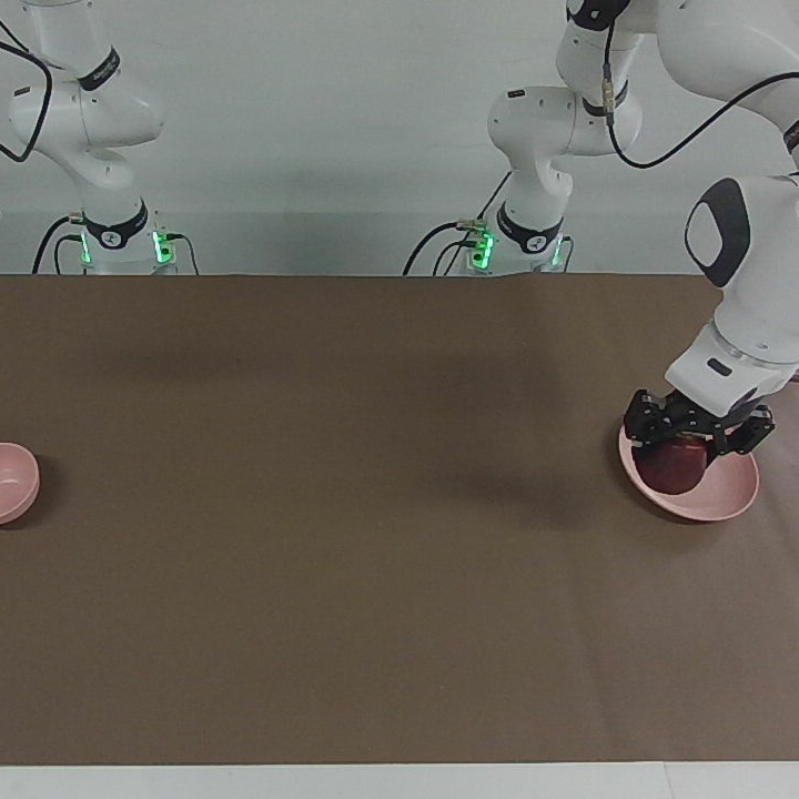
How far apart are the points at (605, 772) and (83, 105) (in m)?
1.182
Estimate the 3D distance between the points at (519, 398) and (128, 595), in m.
0.658
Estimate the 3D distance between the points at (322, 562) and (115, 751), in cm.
33.3
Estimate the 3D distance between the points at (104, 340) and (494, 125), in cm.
74.5
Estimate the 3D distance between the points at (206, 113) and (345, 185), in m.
0.412
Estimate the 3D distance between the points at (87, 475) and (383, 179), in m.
1.225
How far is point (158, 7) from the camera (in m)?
1.472
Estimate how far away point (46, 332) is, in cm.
115.8
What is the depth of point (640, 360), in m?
1.134
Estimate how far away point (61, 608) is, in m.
0.878
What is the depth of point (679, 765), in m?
0.781
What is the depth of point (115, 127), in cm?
111.6
